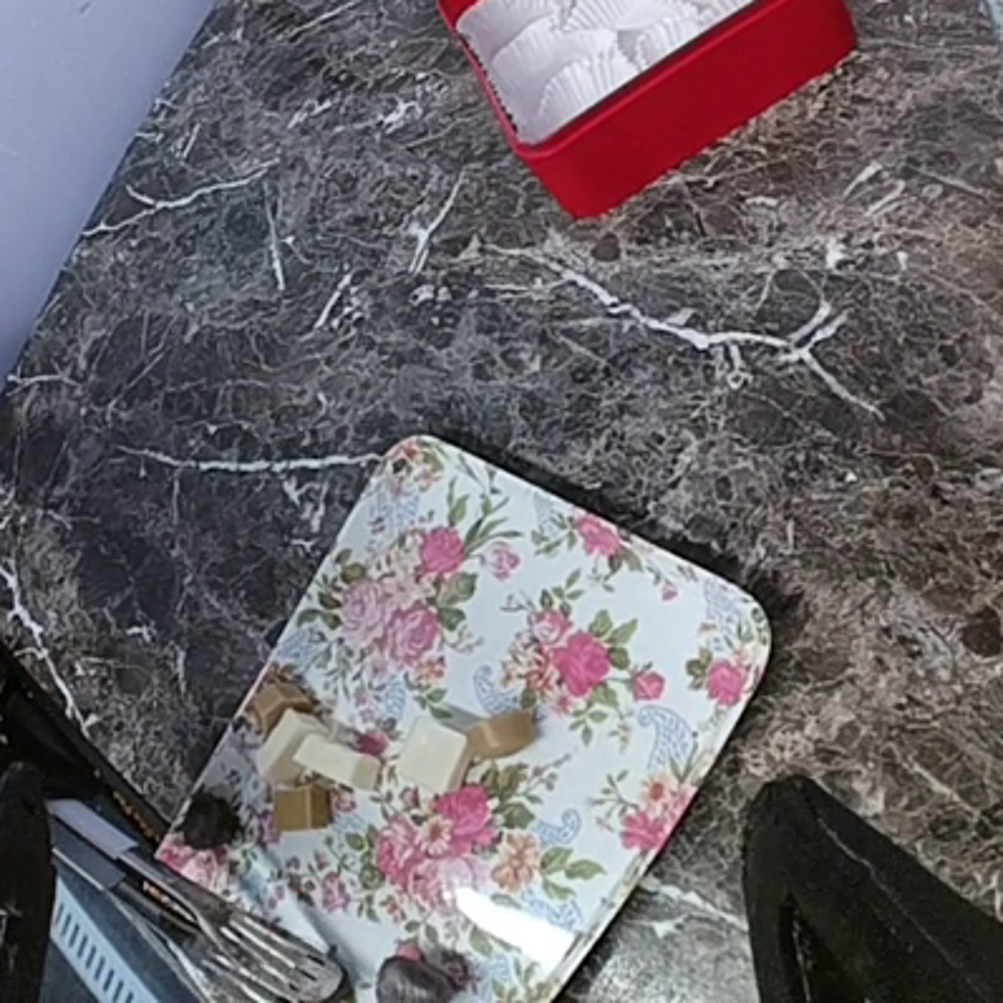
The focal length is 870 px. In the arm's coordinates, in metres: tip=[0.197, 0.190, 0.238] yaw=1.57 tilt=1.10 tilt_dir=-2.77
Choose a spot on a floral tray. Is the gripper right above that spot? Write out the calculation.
Floral tray: at (472, 598)
Spot straight below the gripper: (786, 822)
Offset right in the image ~ -0.125 m
Offset up in the image ~ 0.111 m
Image right, in the arm's axes = (cos(yaw), sin(yaw)) = (cos(1.57), sin(1.57)) = (0.001, 1.000)
Image up, in the arm's axes = (-sin(yaw), cos(yaw)) = (-1.000, 0.001)
Move = offset right * image right + offset up * image up = -0.125 * (0.001, 1.000) + 0.111 * (-1.000, 0.001) = (-0.111, -0.125) m
New position = tip + move = (0.197, 0.190) + (-0.111, -0.125) = (0.086, 0.065) m
Distance to move = sqrt((-0.111)**2 + (-0.125)**2) = 0.167 m
Lined up (within 0.02 m)? 0.167 >= 0.02, so no
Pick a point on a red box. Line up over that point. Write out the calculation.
Red box: at (790, 34)
Spot straight below the gripper: (786, 822)
Offset right in the image ~ 0.084 m
Offset up in the image ~ 0.319 m
Image right, in the arm's axes = (cos(yaw), sin(yaw)) = (cos(1.57), sin(1.57)) = (0.001, 1.000)
Image up, in the arm's axes = (-sin(yaw), cos(yaw)) = (-1.000, 0.001)
Move = offset right * image right + offset up * image up = 0.084 * (0.001, 1.000) + 0.319 * (-1.000, 0.001) = (-0.319, 0.084) m
New position = tip + move = (0.197, 0.190) + (-0.319, 0.084) = (-0.122, 0.274) m
Distance to move = sqrt((-0.319)**2 + 0.084**2) = 0.330 m
Lined up to begin with (within 0.02 m)? 0.330 >= 0.02, so no
